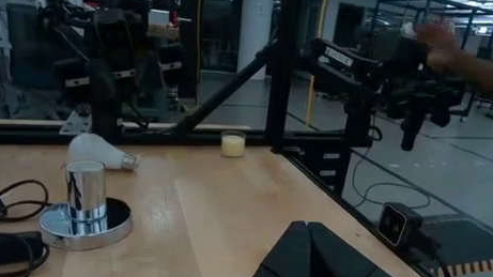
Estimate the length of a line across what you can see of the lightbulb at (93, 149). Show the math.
Physical size ≈ 10.3 cm
Edge pixels: (70, 145), (136, 158)
Size in the image = √((136 - 70)² + (158 - 145)²) = 67 px
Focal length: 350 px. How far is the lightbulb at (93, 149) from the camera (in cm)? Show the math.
Distance from the camera = focal length × physical size / size in the image = 350 × 10.3 / 67 = 53.8 cm
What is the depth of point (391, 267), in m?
0.414
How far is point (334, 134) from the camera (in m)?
0.913
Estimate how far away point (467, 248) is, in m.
2.091
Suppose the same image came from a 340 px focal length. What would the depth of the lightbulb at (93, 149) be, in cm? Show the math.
Distance from the camera = focal length × physical size / size in the image = 340 × 10.3 / 67 = 52.3 cm
